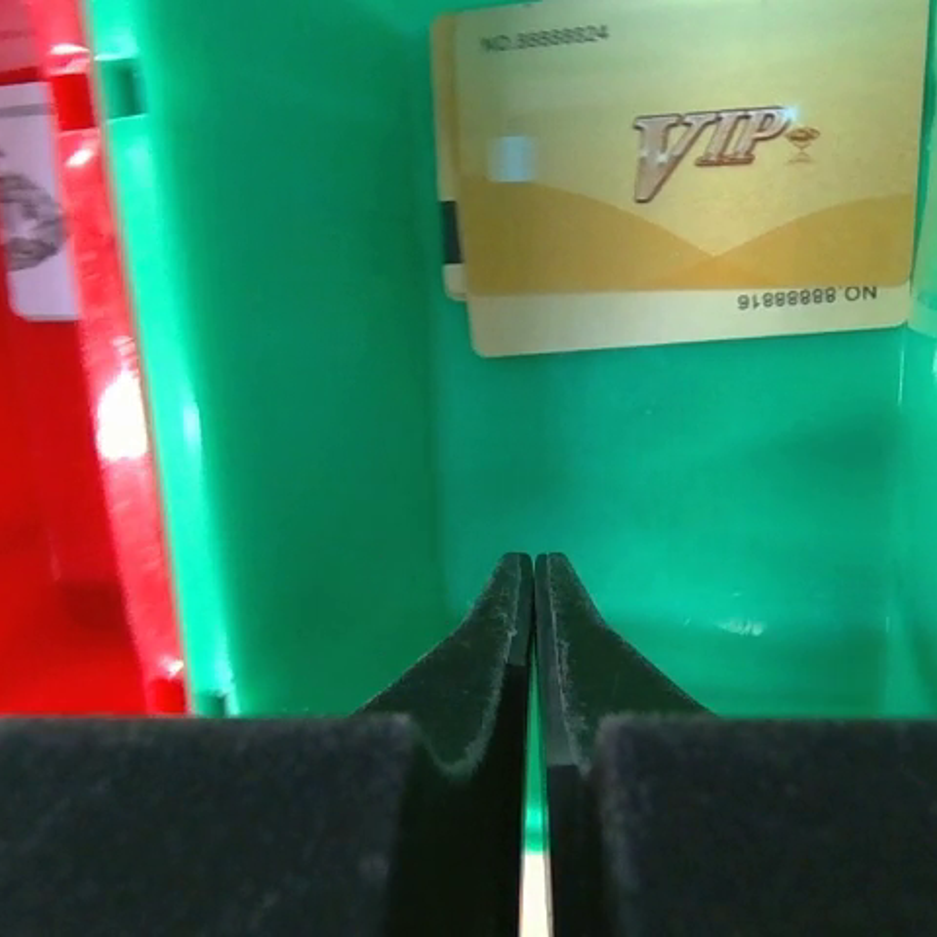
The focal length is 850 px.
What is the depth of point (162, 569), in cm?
12.8
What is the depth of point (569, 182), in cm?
16.4
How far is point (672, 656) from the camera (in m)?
0.189
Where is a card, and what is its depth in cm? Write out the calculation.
Pixel: (680, 170)
Edges: (442, 180), (916, 165)
Apparent size = sqrt((916 - 442)**2 + (180 - 165)**2) = 474 px
Physical size ~ 8.8 cm
Depth = focal length * physical size / apparent size = 850 * 8.8 / 474 = 15.8 cm
